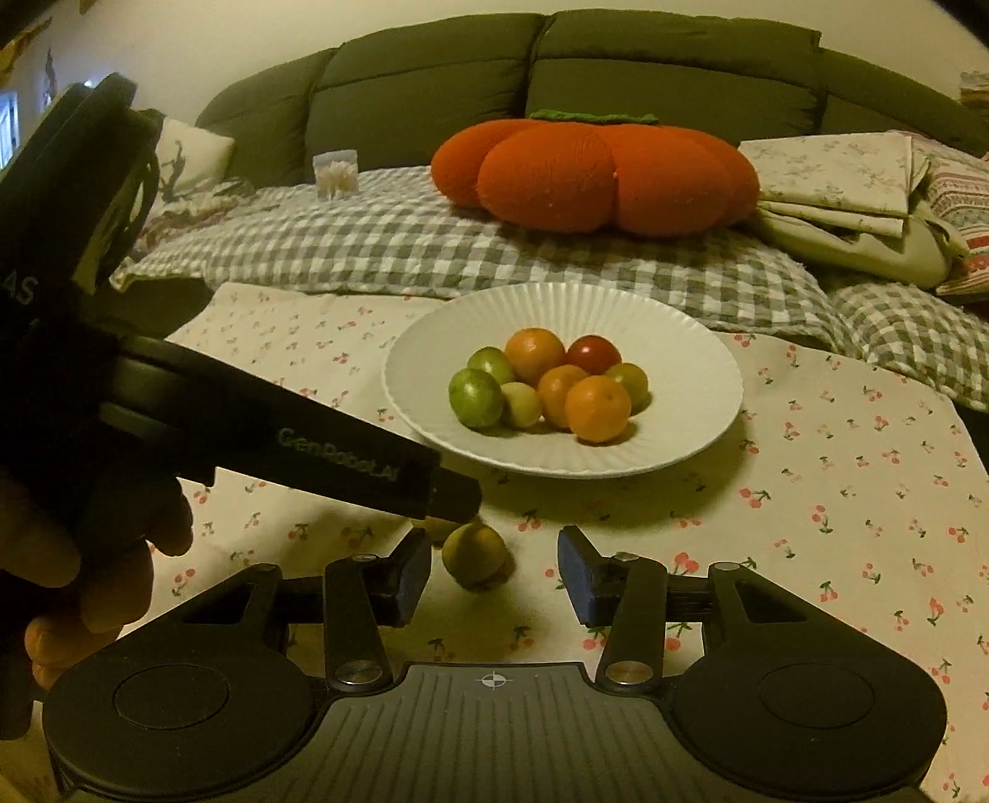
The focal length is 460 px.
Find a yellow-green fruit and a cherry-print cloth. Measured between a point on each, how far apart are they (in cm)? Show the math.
Yellow-green fruit: at (475, 550), depth ≈ 18.4 cm
Cherry-print cloth: at (846, 483), depth ≈ 21.8 cm
Gap across the image ≈ 22.0 cm
Depth gap = 21.8 − 18.4 = 3.4 cm
Distance = √(gap across the image² + depth gap²) = √(22.0² + 3.4²) = 22.3 cm
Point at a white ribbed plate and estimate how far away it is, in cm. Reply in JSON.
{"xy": [695, 377], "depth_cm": 26.4}
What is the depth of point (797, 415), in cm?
27.3
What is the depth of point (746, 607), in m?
0.075
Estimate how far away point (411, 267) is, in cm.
42.6
